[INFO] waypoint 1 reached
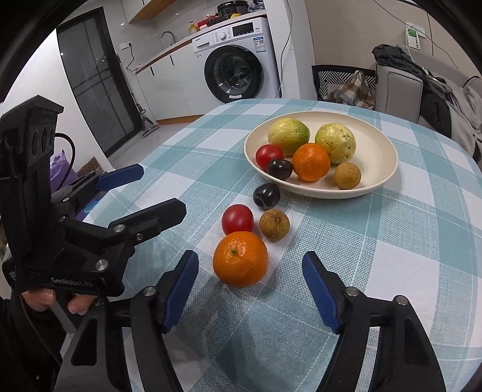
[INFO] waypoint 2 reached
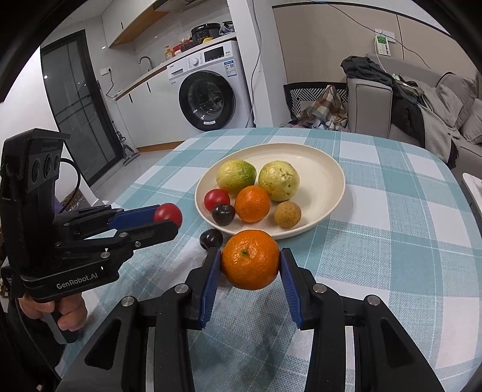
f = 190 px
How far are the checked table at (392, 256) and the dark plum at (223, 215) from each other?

Approximately 18.7 centimetres.

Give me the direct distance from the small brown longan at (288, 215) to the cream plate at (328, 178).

Approximately 9.9 centimetres.

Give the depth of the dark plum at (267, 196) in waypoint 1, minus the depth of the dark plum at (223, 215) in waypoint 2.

-3.3 centimetres.

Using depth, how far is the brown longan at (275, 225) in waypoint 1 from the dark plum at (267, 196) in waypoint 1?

Approximately 3.6 centimetres.

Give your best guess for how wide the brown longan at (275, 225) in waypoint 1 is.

Approximately 2.5 centimetres.

